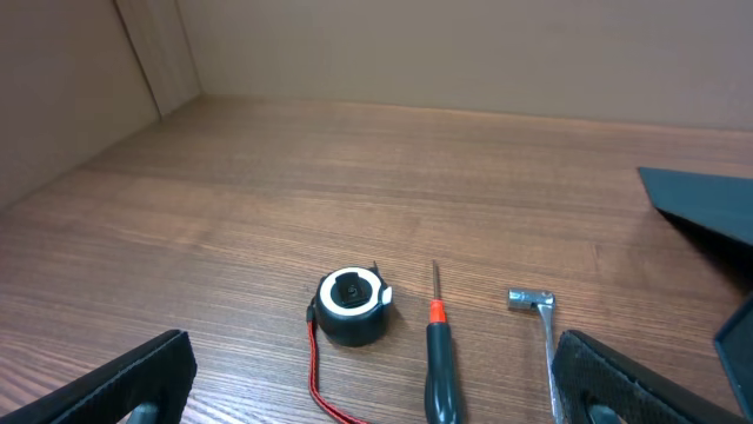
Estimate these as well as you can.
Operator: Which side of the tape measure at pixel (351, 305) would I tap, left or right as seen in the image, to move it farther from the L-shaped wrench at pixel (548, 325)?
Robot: right
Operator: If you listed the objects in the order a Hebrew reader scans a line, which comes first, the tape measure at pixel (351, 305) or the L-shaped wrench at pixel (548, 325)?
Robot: the L-shaped wrench
